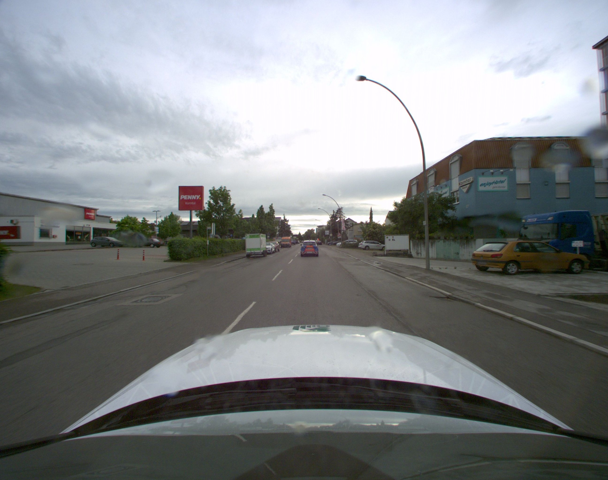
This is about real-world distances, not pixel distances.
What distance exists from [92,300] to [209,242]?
15070mm

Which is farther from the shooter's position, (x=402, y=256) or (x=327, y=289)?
(x=402, y=256)

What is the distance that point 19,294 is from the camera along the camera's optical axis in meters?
6.85

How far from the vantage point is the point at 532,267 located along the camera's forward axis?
921cm

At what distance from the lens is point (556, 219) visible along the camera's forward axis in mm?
12707

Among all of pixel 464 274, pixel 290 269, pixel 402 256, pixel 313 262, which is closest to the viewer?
pixel 464 274

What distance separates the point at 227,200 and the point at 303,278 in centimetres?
1877

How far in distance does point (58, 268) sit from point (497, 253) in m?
20.2

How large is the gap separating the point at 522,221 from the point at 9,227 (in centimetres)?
2442

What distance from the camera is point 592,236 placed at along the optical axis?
12509 mm

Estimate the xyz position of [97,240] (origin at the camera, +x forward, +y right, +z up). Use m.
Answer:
(33.08, -30.64, -0.32)

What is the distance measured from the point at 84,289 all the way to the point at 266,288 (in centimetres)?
635

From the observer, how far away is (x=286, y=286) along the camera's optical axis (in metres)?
7.59

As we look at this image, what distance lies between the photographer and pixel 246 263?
54.1 ft

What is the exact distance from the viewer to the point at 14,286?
291 inches

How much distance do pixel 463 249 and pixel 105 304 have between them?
25.6 m

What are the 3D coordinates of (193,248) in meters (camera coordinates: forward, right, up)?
(18.45, -9.27, -0.80)

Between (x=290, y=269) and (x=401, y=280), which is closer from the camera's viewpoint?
(x=401, y=280)

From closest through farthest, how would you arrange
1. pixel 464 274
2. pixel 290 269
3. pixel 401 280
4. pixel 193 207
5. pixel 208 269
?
pixel 401 280 → pixel 464 274 → pixel 290 269 → pixel 208 269 → pixel 193 207

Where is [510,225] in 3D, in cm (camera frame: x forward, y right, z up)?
(2479, 2208, 139)

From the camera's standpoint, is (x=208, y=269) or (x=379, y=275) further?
(x=208, y=269)

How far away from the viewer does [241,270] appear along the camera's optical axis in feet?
40.7

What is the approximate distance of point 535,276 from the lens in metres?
8.66
